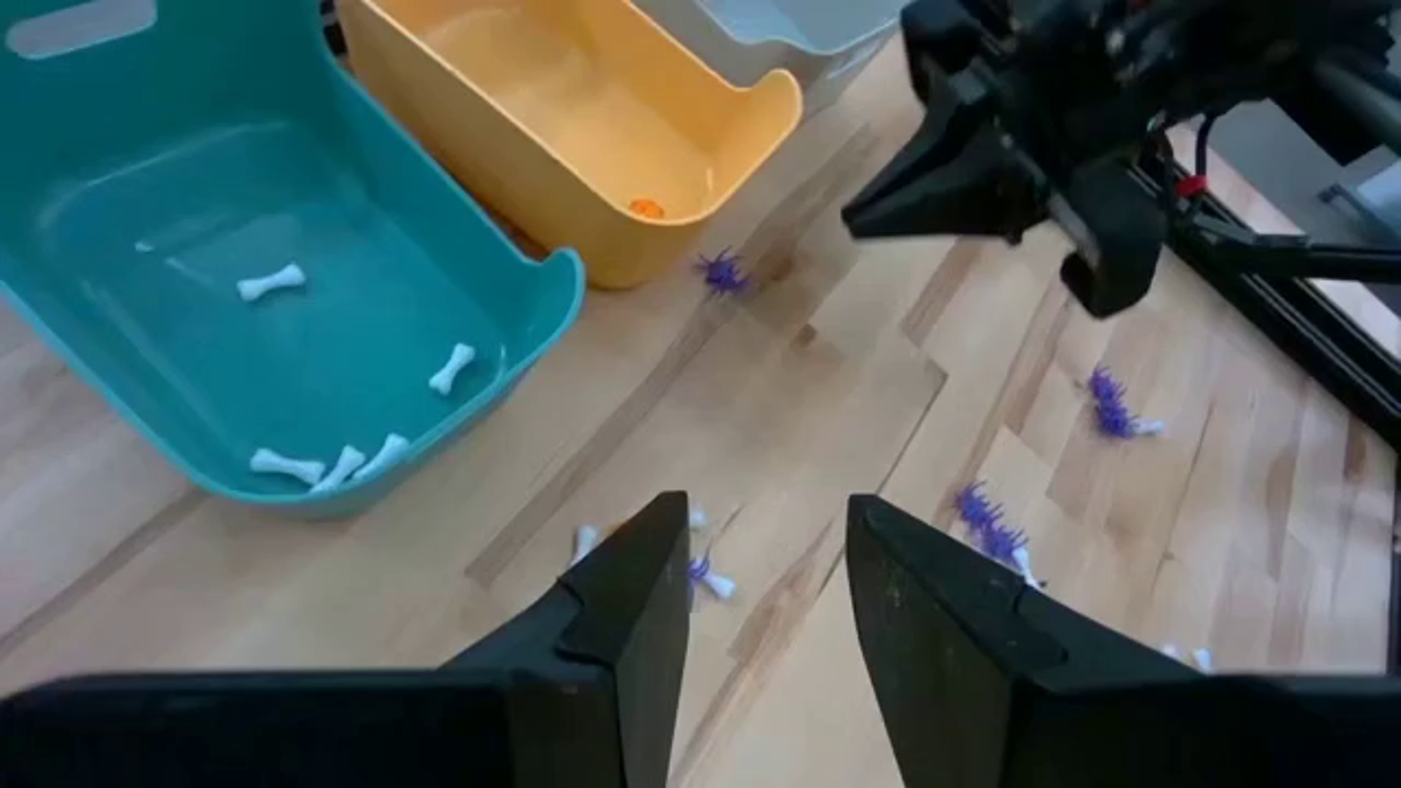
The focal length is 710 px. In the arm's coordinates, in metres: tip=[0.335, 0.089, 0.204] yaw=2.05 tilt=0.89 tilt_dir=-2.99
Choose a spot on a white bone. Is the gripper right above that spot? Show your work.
White bone: at (270, 462)
Where the gripper would land: (539, 672)
Offset right in the image ≈ -0.112 m
Offset up in the image ≈ 0.069 m
Image right, in the arm's axes = (cos(yaw), sin(yaw)) = (cos(2.05), sin(2.05)) = (-0.461, 0.887)
Image up, in the arm's axes = (-sin(yaw), cos(yaw)) = (-0.887, -0.461)
Move = offset right · image right + offset up · image up = -0.112 · (-0.461, 0.887) + 0.069 · (-0.887, -0.461) = (-0.010, -0.131) m
New position = tip + move = (0.335, 0.089) + (-0.010, -0.131) = (0.325, -0.042) m
Length of the move = √((-0.010)² + (-0.131)²) = 0.131 m
Lined up (within 0.02 m)? 0.131 ≥ 0.02, so no
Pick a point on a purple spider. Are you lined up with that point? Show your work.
Purple spider: at (727, 281)
Where the gripper would land: (539, 672)
Offset right in the image ≈ 0.079 m
Offset up in the image ≈ 0.207 m
Image right, in the arm's axes = (cos(yaw), sin(yaw)) = (cos(2.05), sin(2.05)) = (-0.461, 0.887)
Image up, in the arm's axes = (-sin(yaw), cos(yaw)) = (-0.887, -0.461)
Move = offset right · image right + offset up · image up = 0.079 · (-0.461, 0.887) + 0.207 · (-0.887, -0.461) = (-0.220, -0.025) m
New position = tip + move = (0.335, 0.089) + (-0.220, -0.025) = (0.115, 0.064) m
Length of the move = √((-0.220)² + (-0.025)²) = 0.221 m
Lined up (within 0.02 m)? 0.221 ≥ 0.02, so no
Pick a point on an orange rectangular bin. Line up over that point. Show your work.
Orange rectangular bin: at (557, 99)
Where the gripper would land: (539, 672)
Offset right in the image ≈ -0.026 m (measured parallel to the ground, though from here the point appears right of the landing spot)
Offset up in the image ≈ 0.296 m
Image right, in the arm's axes = (cos(yaw), sin(yaw)) = (cos(2.05), sin(2.05)) = (-0.461, 0.887)
Image up, in the arm's axes = (-sin(yaw), cos(yaw)) = (-0.887, -0.461)
Move = offset right · image right + offset up · image up = -0.026 · (-0.461, 0.887) + 0.296 · (-0.887, -0.461) = (-0.251, -0.160) m
New position = tip + move = (0.335, 0.089) + (-0.251, -0.160) = (0.084, -0.071) m
Length of the move = √((-0.251)² + (-0.160)²) = 0.298 m
Lined up to begin with (within 0.02 m)? 0.298 ≥ 0.02, so no
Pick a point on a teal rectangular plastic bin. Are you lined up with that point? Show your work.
Teal rectangular plastic bin: at (206, 160)
Where the gripper would land: (539, 672)
Offset right in the image ≈ -0.170 m
Offset up in the image ≈ 0.201 m
Image right, in the arm's axes = (cos(yaw), sin(yaw)) = (cos(2.05), sin(2.05)) = (-0.461, 0.887)
Image up, in the arm's axes = (-sin(yaw), cos(yaw)) = (-0.887, -0.461)
Move = offset right · image right + offset up · image up = -0.170 · (-0.461, 0.887) + 0.201 · (-0.887, -0.461) = (-0.100, -0.243) m
New position = tip + move = (0.335, 0.089) + (-0.100, -0.243) = (0.235, -0.154) m
Length of the move = √((-0.100)² + (-0.243)²) = 0.263 m
Lined up (within 0.02 m)? 0.263 ≥ 0.02, so no
